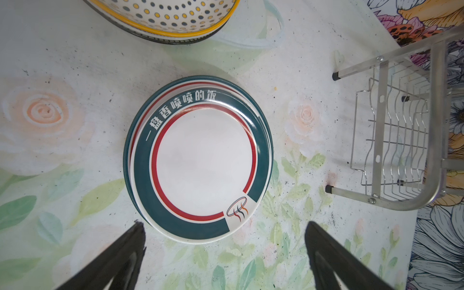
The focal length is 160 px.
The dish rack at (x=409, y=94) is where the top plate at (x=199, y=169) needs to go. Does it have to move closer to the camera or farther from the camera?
farther
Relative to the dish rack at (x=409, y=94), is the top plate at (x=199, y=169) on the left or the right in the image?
left
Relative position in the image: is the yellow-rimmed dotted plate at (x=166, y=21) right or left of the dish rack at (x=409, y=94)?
left
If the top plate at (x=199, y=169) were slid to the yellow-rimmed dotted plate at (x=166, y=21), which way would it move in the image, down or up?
up
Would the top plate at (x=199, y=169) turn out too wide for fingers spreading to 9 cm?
yep
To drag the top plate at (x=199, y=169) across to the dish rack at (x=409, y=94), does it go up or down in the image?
up
